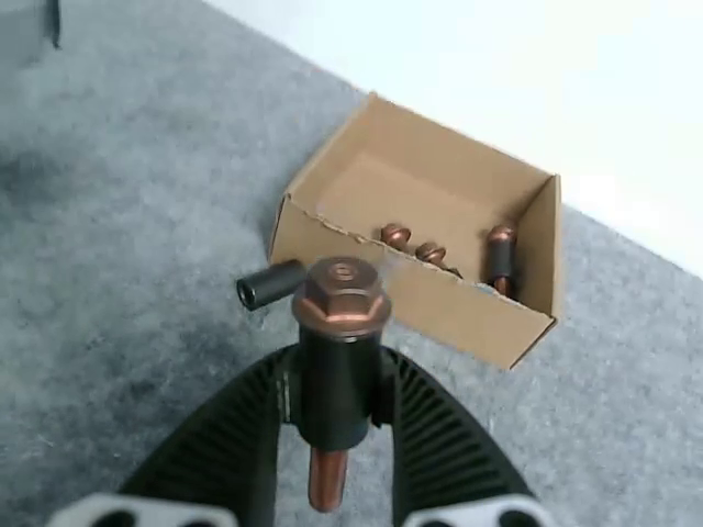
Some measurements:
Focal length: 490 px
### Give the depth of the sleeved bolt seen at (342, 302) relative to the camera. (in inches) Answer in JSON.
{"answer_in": 3.7}

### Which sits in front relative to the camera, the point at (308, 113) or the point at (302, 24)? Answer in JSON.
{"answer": "point at (308, 113)"}

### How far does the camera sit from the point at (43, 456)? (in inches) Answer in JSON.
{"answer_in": 7.2}

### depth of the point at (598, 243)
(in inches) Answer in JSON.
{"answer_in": 16.0}

